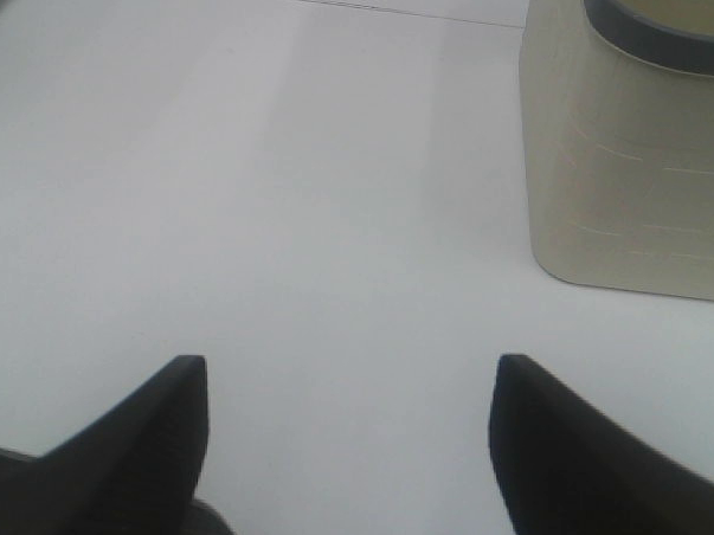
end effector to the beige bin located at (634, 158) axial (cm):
22
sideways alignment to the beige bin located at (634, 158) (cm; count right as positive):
16
